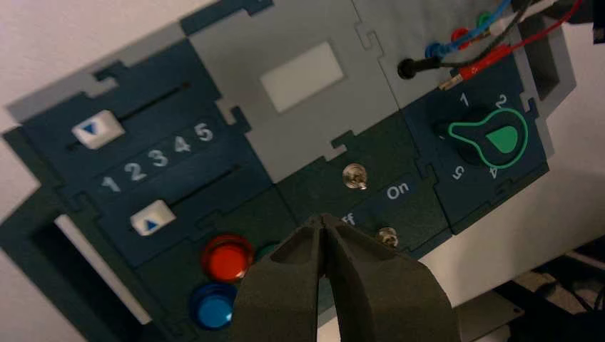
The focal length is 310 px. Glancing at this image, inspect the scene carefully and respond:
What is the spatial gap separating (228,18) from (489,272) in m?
0.383

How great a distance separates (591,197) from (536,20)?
286 mm

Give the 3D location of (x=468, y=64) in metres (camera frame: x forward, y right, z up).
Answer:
(0.215, 0.117, 0.076)

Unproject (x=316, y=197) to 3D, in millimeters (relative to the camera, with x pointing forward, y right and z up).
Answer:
(213, 10, -17)

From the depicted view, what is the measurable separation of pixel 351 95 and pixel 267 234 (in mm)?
109

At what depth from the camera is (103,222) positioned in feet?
0.601

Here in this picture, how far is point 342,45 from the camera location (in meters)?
0.200

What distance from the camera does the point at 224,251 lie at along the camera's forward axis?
19.6 centimetres

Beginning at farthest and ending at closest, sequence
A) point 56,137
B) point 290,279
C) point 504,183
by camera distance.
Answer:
point 504,183, point 56,137, point 290,279

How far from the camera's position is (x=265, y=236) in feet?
0.684

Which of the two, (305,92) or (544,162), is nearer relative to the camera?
(305,92)

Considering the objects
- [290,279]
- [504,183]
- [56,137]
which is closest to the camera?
[290,279]

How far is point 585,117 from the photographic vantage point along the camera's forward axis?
350mm

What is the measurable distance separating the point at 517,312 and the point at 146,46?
615 millimetres

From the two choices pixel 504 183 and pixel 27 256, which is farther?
pixel 504 183

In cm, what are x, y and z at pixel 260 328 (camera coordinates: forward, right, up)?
(6.8, -0.9, -3.5)

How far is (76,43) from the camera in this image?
7.46 inches

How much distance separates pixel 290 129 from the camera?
0.660 feet

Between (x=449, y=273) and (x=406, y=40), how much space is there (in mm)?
265

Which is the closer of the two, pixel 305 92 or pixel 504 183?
pixel 305 92

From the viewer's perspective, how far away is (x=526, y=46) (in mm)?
243

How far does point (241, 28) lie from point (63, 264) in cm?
18.2

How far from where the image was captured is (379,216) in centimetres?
22.7
